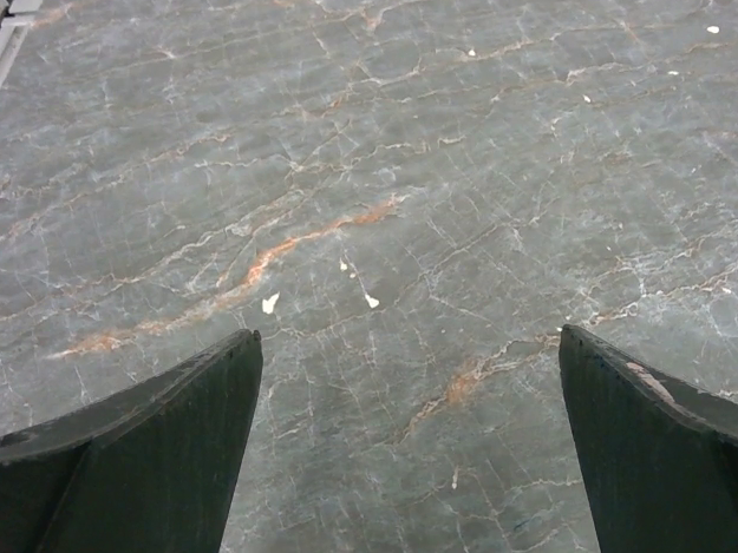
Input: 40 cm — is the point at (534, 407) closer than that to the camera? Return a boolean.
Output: True
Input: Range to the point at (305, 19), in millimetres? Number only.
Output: 355
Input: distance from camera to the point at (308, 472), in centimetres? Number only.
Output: 20.1
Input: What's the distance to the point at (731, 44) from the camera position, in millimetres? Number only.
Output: 298
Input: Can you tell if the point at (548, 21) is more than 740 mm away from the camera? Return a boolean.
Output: False
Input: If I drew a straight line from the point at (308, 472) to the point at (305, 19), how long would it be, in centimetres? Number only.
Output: 29.7
